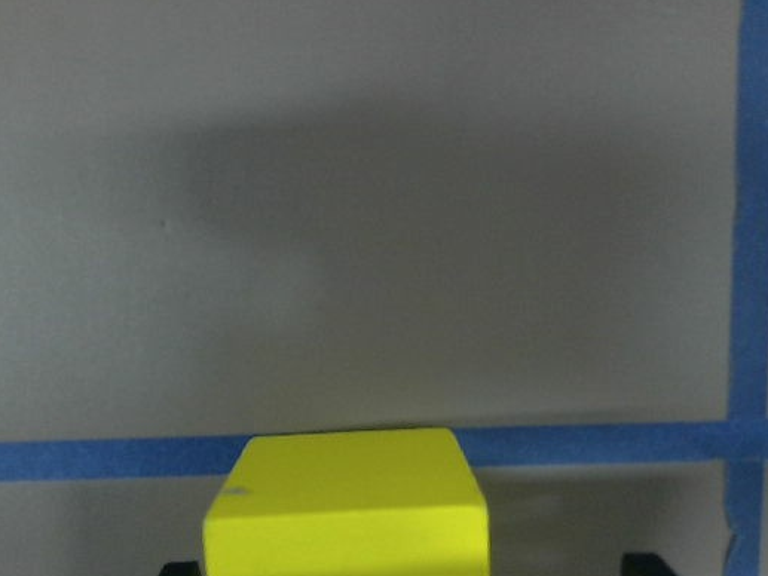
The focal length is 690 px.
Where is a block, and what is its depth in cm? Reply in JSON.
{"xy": [346, 539], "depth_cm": 11.9}
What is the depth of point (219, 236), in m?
0.163
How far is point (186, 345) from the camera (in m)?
0.166
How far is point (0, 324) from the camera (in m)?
0.166
